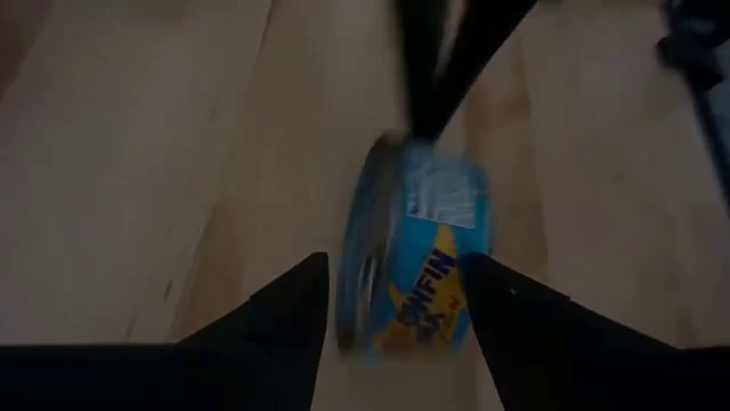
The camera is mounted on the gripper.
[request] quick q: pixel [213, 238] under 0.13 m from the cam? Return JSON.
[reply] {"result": false}
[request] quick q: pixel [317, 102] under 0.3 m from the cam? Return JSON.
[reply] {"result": true}
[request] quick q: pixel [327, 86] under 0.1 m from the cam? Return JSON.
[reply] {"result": false}
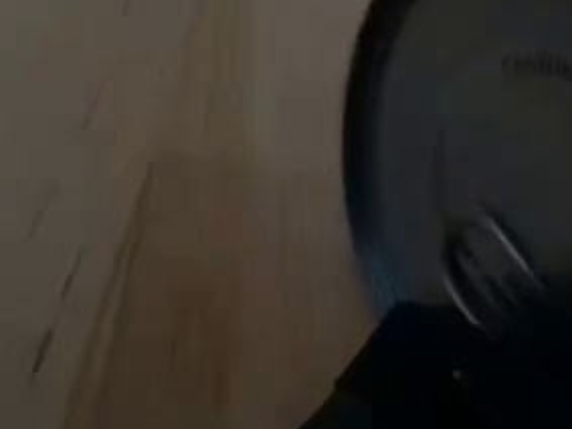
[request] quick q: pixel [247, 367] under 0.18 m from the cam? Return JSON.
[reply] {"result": true}
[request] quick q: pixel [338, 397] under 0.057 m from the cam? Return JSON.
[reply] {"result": false}
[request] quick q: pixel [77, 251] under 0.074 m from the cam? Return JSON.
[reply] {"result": false}
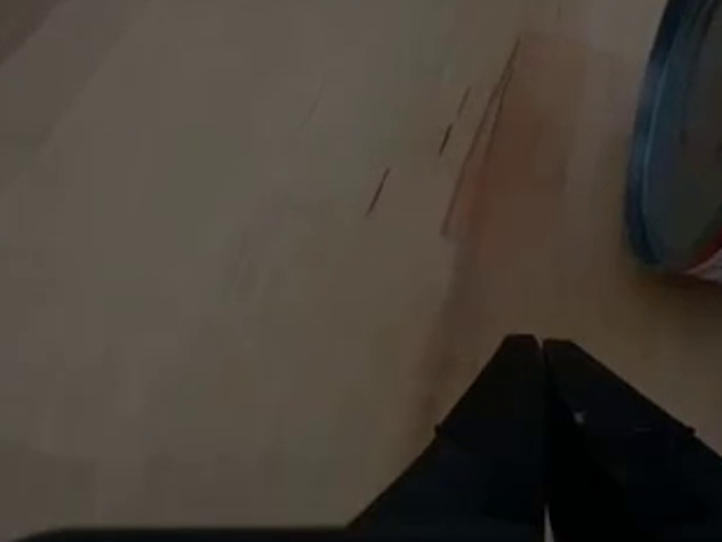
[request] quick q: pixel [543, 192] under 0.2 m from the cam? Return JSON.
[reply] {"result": true}
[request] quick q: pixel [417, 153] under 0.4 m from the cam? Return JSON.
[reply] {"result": true}
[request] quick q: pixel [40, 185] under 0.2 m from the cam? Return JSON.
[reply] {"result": true}
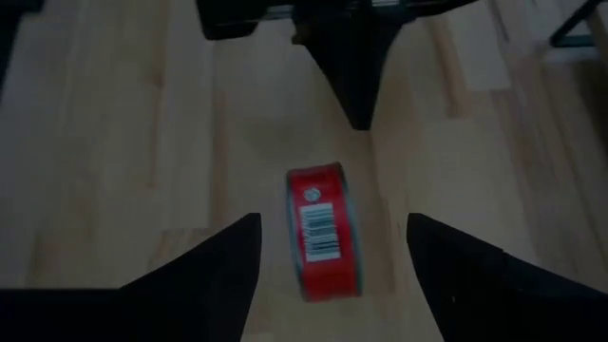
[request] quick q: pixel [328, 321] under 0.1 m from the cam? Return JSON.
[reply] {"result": false}
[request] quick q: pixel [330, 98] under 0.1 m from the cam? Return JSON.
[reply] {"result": false}
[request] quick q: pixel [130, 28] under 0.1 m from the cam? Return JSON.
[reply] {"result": false}
